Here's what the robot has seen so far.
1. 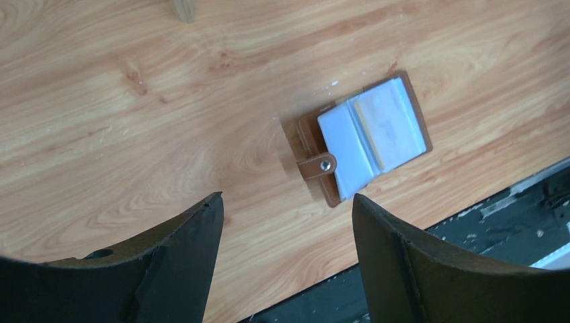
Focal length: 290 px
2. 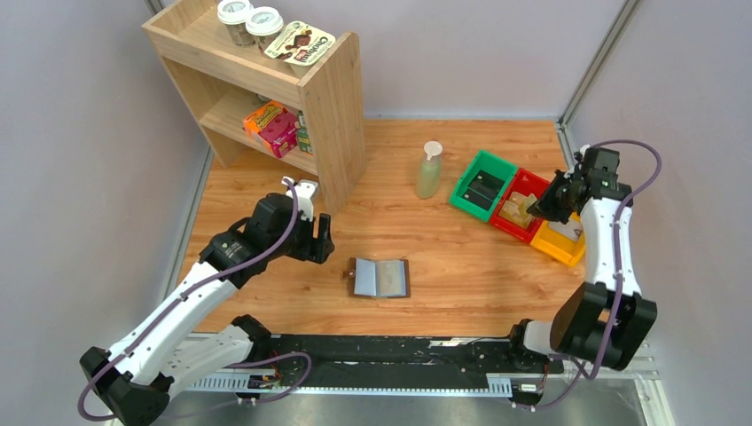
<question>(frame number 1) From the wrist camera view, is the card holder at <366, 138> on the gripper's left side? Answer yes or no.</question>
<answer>no</answer>
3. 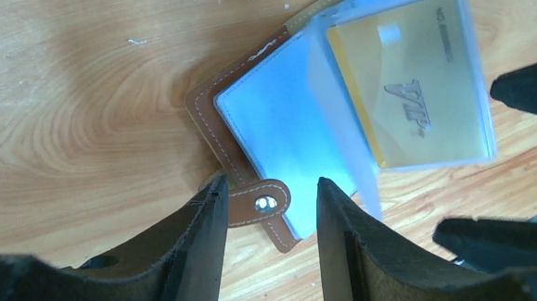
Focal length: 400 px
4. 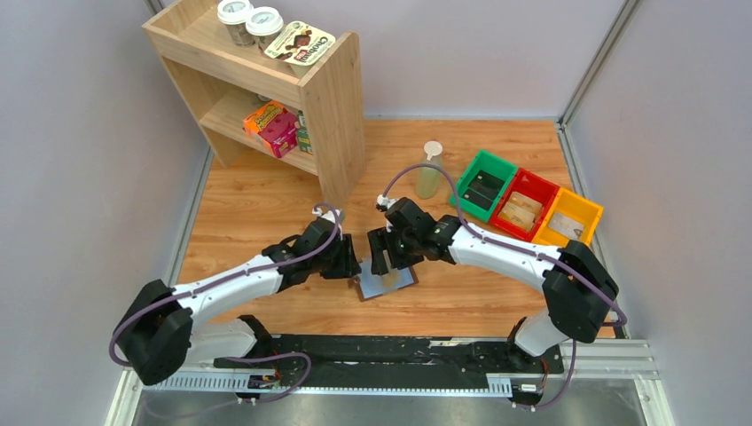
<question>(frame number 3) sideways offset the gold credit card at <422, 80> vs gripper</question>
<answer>67mm right, more or less.</answer>
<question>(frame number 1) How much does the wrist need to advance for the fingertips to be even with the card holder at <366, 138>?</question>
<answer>149mm more.</answer>
